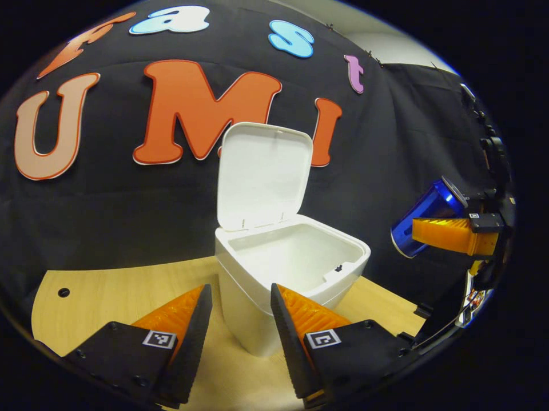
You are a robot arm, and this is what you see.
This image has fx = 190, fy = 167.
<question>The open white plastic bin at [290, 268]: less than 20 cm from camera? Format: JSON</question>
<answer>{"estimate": false}</answer>
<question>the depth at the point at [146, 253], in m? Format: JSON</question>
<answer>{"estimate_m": 0.413}</answer>
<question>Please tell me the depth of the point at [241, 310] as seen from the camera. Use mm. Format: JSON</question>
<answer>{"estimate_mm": 236}</answer>
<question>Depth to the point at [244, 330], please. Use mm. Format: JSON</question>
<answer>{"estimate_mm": 252}</answer>
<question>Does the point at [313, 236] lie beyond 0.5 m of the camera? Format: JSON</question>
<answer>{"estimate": false}</answer>
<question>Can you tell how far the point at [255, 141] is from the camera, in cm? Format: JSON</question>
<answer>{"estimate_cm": 27.9}</answer>
